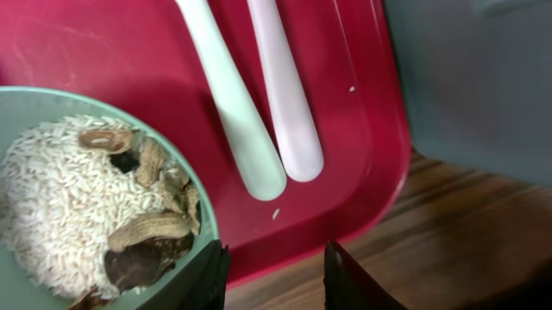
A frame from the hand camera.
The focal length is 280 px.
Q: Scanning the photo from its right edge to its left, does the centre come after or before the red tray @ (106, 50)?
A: before
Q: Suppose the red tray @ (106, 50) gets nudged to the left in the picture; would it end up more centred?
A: no
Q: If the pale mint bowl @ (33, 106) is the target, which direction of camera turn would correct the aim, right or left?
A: left
